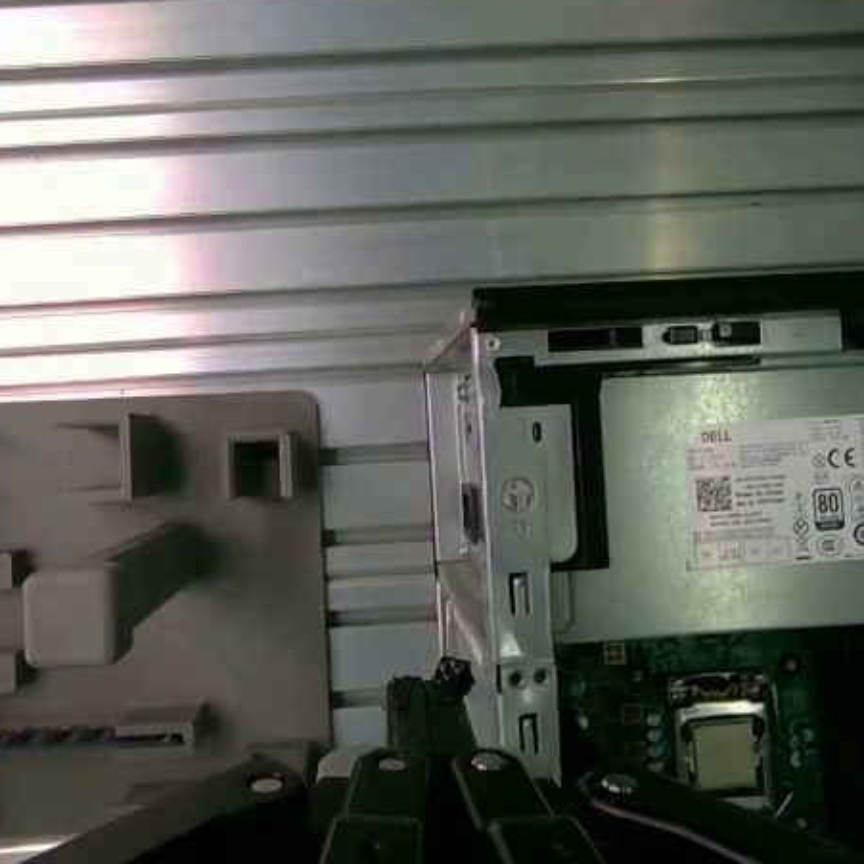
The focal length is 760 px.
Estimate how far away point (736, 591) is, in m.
0.219
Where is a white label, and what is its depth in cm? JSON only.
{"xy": [807, 491], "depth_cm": 22.0}
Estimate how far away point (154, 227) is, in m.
0.377
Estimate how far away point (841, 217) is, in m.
0.383
